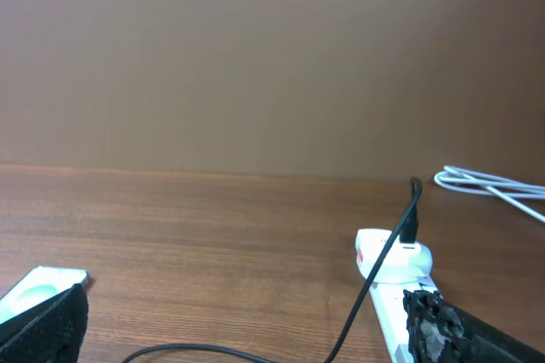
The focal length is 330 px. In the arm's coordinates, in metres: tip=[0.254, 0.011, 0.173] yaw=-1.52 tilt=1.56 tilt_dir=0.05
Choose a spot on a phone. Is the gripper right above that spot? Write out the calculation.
Phone: at (47, 281)
Spot straight below the gripper: below the picture
Gap right in the picture ≈ -0.212 m
Gap up in the picture ≈ 0.205 m
Picture right, in the arm's axes = (cos(yaw), sin(yaw)) = (cos(-1.52), sin(-1.52)) = (0.051, -0.999)
Picture up, in the arm's axes = (-sin(yaw), cos(yaw)) = (0.999, 0.051)
Move = gap right · picture right + gap up · picture up = -0.212 · (0.051, -0.999) + 0.205 · (0.999, 0.051) = (0.194, 0.222) m
New position = tip + move = (0.254, 0.011) + (0.194, 0.222) = (0.448, 0.233) m
Length of the move = √(0.194² + 0.222²) = 0.295 m
Lined up (within 0.02 m)? 0.295 ≥ 0.02, so no
